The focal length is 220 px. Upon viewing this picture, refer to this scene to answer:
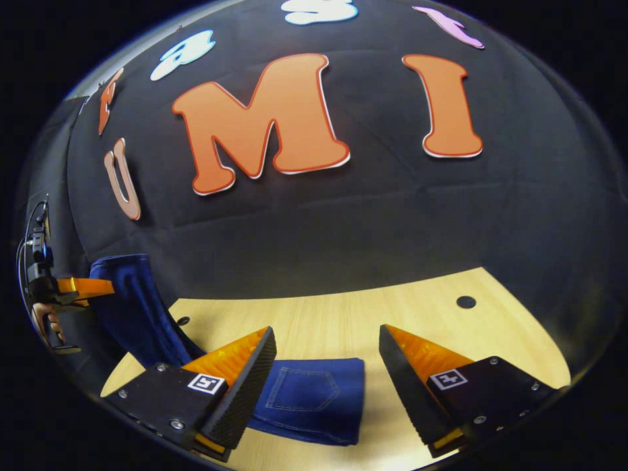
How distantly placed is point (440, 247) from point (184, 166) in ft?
2.231

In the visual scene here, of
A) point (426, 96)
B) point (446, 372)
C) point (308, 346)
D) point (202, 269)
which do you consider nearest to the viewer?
point (446, 372)

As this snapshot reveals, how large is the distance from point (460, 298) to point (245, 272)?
0.595 m

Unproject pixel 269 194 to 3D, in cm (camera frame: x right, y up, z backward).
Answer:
(-9.8, 10.2, -44.8)

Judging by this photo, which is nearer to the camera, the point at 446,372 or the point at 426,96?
the point at 446,372

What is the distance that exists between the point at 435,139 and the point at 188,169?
56.0 cm

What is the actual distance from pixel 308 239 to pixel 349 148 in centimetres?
25.0

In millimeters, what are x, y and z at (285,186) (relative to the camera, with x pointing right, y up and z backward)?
(-62, 119, -434)

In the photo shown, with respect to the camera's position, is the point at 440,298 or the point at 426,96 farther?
the point at 440,298

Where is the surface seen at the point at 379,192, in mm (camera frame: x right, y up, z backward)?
(137, 102, -417)

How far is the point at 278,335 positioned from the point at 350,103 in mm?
610

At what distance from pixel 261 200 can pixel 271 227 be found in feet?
0.252

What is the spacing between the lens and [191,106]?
1.113 ft

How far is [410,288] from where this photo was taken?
1.696 feet

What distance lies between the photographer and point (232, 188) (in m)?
0.446

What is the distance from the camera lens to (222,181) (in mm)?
438

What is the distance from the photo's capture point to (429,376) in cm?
6.9

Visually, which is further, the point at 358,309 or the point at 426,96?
the point at 358,309

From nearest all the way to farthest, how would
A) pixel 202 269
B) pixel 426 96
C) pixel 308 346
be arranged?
pixel 426 96, pixel 308 346, pixel 202 269

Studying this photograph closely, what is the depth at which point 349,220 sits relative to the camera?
459 millimetres

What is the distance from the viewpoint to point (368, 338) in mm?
401

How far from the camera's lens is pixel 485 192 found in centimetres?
37.1

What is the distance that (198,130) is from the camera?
37.4cm
